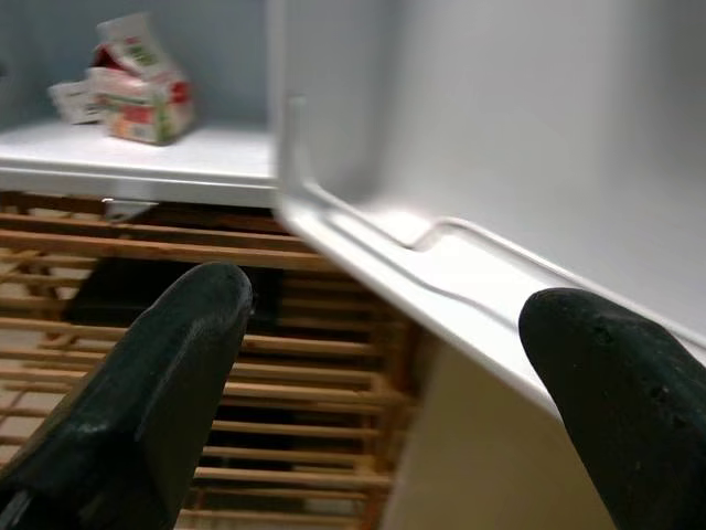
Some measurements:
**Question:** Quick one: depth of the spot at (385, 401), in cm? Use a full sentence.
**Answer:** Looking through the camera, the spot at (385, 401) is about 53.0 cm away.

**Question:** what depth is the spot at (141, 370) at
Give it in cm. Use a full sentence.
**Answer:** Measured from the camera, the spot at (141, 370) is 6.0 cm away.

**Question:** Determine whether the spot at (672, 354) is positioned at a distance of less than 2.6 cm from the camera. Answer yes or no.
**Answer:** no

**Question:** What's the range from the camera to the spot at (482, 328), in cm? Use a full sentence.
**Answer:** From the lens, the spot at (482, 328) is about 20.6 cm away.

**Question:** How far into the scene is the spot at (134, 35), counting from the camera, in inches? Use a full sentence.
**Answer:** The range from the camera to the spot at (134, 35) is 17.3 in.

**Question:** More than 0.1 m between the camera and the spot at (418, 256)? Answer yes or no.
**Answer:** yes

